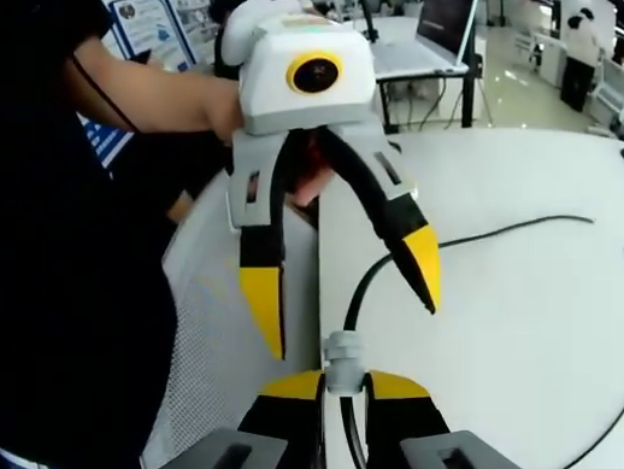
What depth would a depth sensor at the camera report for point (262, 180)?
13.4 centimetres.
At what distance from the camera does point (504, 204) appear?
32.5 centimetres.
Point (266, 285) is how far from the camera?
12.0 centimetres.
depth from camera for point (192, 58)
167.0 centimetres.
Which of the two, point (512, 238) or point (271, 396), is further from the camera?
Point (512, 238).
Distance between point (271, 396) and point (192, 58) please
251.1 centimetres.
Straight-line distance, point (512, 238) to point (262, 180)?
35.4 centimetres.
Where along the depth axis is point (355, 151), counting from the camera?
14.0 centimetres.
